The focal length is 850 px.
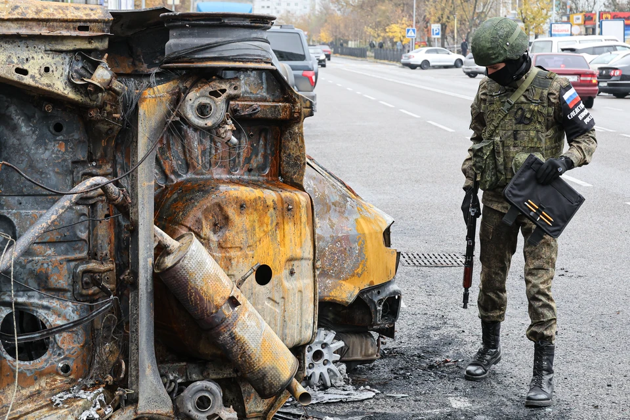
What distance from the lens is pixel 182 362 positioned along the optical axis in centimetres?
353

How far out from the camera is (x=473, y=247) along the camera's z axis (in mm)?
5293

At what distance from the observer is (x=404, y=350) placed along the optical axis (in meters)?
5.42

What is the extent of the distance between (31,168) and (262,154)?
102 centimetres

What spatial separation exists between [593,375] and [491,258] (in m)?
0.90

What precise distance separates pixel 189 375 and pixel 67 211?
0.84 metres

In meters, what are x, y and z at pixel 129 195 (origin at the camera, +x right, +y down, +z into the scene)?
(-0.74, -0.06, 3.37)

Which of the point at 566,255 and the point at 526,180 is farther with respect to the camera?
the point at 566,255

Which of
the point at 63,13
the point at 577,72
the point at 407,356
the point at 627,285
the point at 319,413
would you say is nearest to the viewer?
the point at 63,13

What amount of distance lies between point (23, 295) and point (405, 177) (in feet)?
32.2

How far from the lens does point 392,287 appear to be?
15.4 feet

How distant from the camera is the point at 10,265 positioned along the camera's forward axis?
305 cm

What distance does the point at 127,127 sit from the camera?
3391 millimetres

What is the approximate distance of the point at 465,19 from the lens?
76375mm

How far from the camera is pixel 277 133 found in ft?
12.5

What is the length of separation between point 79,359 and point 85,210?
599mm

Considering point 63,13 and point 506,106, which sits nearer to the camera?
point 63,13

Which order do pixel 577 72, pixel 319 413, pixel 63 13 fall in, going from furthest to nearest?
pixel 577 72 → pixel 319 413 → pixel 63 13

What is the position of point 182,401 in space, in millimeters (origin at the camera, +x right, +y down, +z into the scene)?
(-534, 769, 3408)

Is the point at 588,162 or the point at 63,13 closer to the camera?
the point at 63,13

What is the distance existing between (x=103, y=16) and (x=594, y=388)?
11.1ft

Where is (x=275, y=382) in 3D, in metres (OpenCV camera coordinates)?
(-0.16, 0.70, 3.44)

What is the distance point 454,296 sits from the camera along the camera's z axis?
6707 mm
